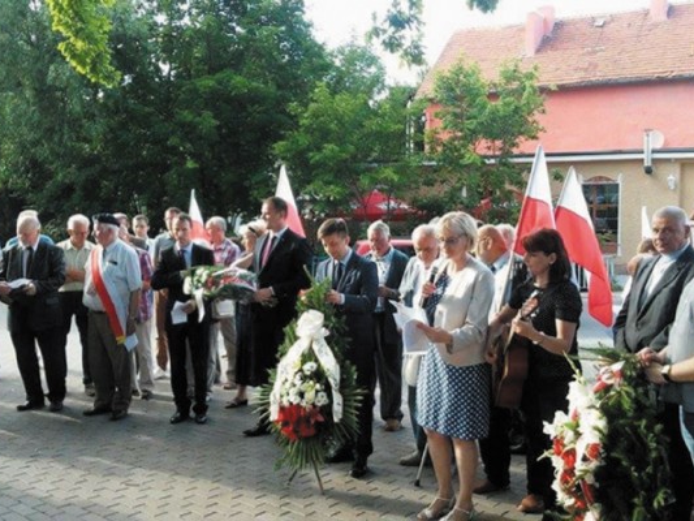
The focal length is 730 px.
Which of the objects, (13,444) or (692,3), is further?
(692,3)

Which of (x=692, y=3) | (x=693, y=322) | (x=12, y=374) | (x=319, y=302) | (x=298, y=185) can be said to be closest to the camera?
(x=693, y=322)

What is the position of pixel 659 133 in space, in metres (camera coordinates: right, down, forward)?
(11.73, -4.77, 27.56)

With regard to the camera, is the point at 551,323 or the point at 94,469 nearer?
the point at 551,323

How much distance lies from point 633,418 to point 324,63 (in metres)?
20.9

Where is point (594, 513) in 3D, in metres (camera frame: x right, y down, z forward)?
(1.24, 1.26, 3.67)

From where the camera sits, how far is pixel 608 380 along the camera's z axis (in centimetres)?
370

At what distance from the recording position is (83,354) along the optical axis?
8515mm

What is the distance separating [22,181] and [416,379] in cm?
2355

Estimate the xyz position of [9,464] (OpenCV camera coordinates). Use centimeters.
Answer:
(-275, 166, 598)

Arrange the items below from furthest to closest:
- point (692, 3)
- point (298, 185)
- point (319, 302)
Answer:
1. point (692, 3)
2. point (298, 185)
3. point (319, 302)

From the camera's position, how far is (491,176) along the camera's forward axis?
21.2 metres

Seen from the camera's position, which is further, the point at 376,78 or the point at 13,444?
the point at 376,78

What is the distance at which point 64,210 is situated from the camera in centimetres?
2512

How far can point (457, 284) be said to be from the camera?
4.63 metres

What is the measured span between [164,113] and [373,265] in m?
19.4

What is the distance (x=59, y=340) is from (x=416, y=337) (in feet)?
15.4

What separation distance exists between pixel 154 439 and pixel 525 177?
17155mm

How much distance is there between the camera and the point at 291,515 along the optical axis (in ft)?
16.1

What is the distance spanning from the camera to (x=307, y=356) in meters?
5.20

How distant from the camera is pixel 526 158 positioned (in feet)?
75.3

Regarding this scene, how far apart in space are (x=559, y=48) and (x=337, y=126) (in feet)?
60.7

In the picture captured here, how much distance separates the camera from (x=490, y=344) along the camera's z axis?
468 cm
